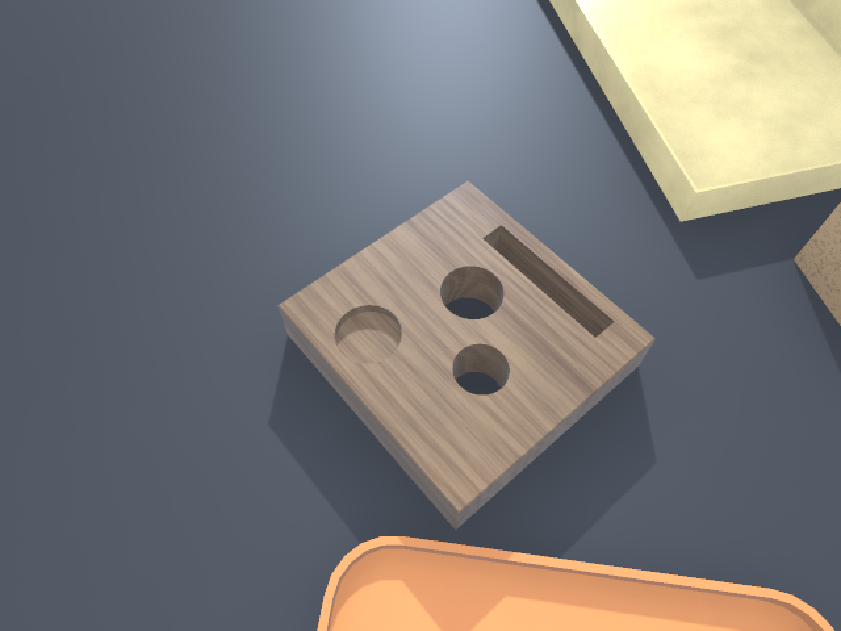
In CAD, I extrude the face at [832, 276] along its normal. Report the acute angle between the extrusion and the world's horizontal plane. 0°
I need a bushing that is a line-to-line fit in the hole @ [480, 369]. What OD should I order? 2.5 cm
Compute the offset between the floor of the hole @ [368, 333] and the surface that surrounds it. 0.6 cm
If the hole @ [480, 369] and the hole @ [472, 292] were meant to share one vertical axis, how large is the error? 4.1 cm
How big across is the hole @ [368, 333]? 3.1 cm
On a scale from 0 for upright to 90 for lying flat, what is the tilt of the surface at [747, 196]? 0°
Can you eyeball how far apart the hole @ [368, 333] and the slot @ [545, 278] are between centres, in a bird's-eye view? 9.0 cm
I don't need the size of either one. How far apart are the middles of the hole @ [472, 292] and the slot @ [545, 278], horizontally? 3.7 cm
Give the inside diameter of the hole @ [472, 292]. 3.1 cm
